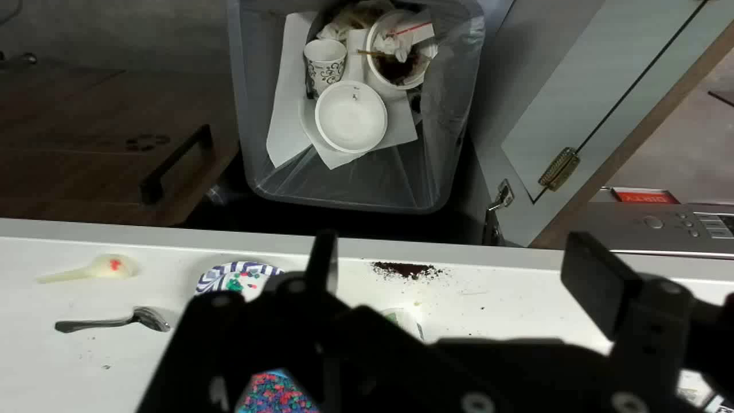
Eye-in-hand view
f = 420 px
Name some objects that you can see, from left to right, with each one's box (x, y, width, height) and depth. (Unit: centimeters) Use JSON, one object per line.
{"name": "white plastic spoon", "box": [37, 254, 101, 29], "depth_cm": 51.1}
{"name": "metal spoon", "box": [55, 307, 115, 26], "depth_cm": 55.9}
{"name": "bowl of colorful beads", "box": [195, 261, 87, 41], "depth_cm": 50.2}
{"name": "gray trash bin", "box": [228, 0, 257, 214], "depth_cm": 84.3}
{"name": "white paper napkin", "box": [266, 12, 51, 156], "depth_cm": 85.2}
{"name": "white paper napkin", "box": [300, 91, 117, 78], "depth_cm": 90.5}
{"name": "white bowl", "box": [315, 80, 73, 74], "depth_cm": 90.6}
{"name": "white paper napkin", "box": [342, 29, 27, 54], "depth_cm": 87.9}
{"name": "white bowl", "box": [365, 10, 73, 81], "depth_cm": 84.9}
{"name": "coffee grounds pile", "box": [372, 262, 71, 18], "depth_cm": 48.7}
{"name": "coffee grounds pile", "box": [374, 53, 46, 32], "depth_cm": 88.4}

